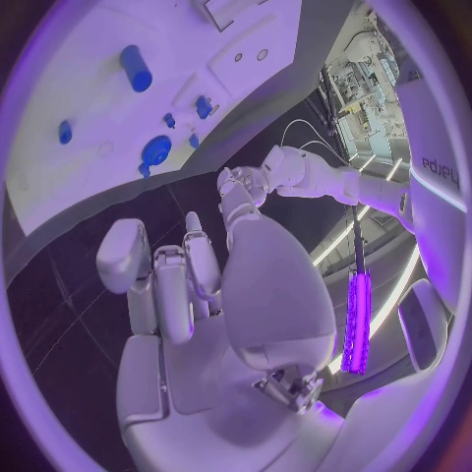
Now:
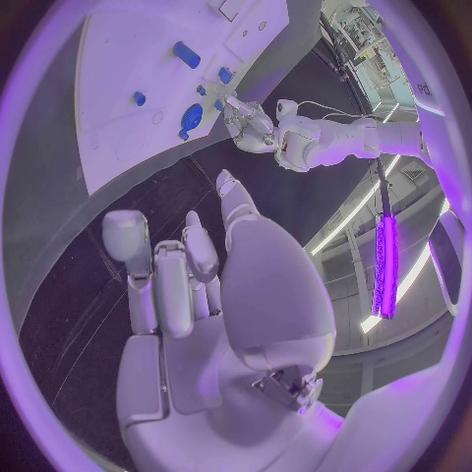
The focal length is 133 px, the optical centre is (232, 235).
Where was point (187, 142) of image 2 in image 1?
[152, 176]
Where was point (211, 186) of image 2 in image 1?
[182, 216]
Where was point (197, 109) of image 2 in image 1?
[163, 143]
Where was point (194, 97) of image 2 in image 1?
[159, 128]
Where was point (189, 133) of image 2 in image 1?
[151, 169]
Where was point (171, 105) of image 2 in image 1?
[126, 135]
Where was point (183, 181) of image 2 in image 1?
[151, 207]
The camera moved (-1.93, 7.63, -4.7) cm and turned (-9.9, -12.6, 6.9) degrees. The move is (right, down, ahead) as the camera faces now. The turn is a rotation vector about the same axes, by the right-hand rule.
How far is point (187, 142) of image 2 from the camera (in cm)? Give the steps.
In image 1: (152, 176)
Lens distortion: too large to triangulate
Depth ≈ 35.1 cm
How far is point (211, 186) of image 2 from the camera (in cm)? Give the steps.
In image 1: (182, 216)
Lens distortion: too large to triangulate
Depth ≈ 96.8 cm
